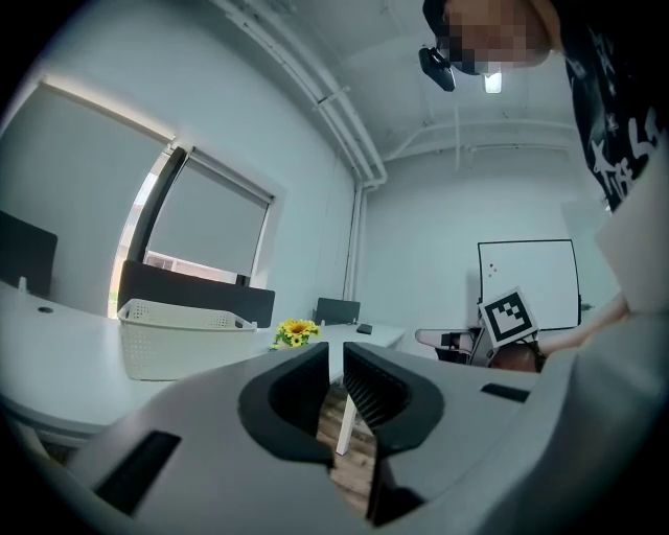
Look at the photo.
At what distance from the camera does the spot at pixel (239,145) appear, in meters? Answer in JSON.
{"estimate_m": 0.72}

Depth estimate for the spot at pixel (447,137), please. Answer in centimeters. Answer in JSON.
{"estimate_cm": 153}

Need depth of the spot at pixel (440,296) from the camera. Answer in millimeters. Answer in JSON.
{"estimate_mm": 1769}

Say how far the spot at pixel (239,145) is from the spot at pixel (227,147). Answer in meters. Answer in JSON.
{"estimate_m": 0.09}

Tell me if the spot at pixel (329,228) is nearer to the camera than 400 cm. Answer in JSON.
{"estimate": true}

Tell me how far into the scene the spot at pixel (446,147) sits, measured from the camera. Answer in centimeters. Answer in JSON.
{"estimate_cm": 163}

